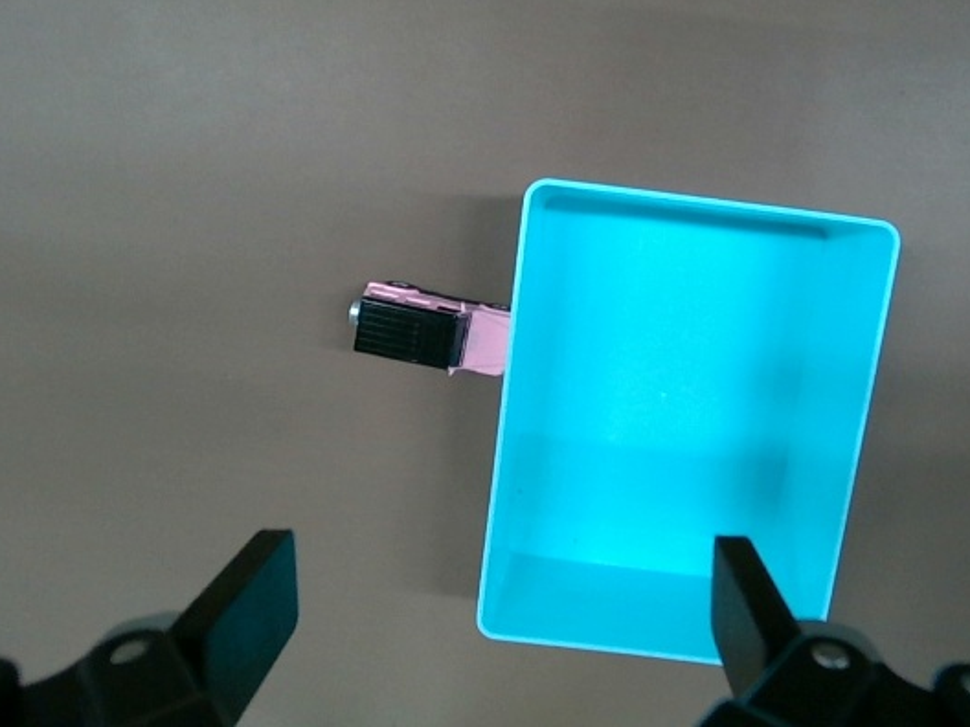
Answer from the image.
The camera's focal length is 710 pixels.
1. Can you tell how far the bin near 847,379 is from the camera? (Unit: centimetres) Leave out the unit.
46.6
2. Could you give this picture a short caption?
Toy vehicle beside a blue bin
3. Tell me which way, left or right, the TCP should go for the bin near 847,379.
right
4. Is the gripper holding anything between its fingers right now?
No, nothing
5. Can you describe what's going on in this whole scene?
An empty bright blue rectangular bin sits on a plain gray-brown surface, with a pink and black toy vehicle partly hidden by its left side. Two dark gripper fingers reach in from the bottom corners, and the right one overlaps the bin in the view.
